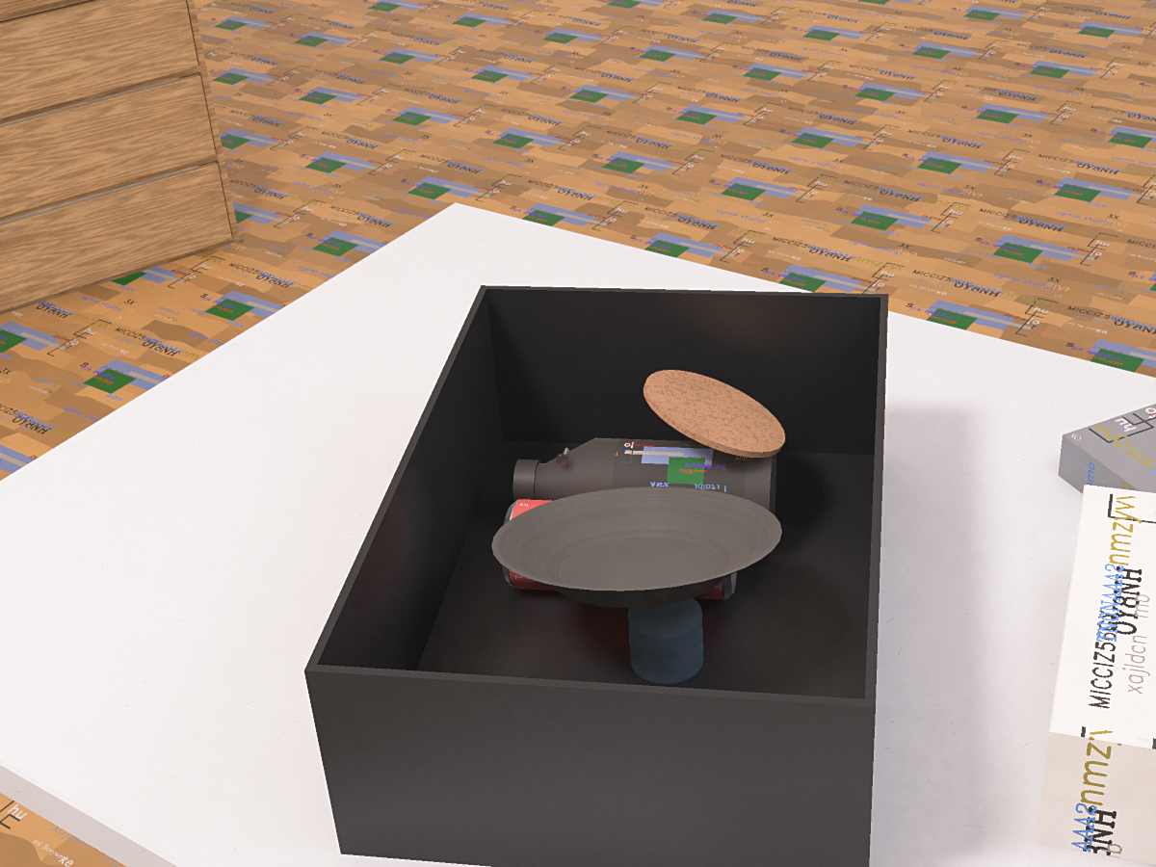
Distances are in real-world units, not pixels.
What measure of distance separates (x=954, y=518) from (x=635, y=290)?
245 mm

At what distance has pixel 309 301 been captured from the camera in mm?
1346

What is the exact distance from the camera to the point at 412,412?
46.90 inches

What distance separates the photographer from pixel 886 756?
0.873m

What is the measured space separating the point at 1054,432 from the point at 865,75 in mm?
2374

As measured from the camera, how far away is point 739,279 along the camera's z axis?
1.328 m

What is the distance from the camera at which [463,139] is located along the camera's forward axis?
10.578 feet

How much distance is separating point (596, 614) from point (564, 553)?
61mm

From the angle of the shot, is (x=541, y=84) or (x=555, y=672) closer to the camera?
(x=555, y=672)

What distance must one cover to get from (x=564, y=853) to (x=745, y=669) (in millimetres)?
172

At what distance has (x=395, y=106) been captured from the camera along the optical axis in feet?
11.126

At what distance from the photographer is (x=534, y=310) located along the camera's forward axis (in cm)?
108.7

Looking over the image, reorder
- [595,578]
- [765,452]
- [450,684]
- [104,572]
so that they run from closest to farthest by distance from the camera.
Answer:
[450,684] → [595,578] → [765,452] → [104,572]

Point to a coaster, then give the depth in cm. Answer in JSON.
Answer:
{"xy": [714, 413], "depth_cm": 101.0}

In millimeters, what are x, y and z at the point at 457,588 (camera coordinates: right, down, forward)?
(-73, 93, 1012)

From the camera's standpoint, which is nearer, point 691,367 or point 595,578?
point 595,578

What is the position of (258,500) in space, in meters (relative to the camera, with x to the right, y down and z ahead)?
(-0.211, 0.044, 1.111)

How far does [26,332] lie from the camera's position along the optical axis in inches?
105.20
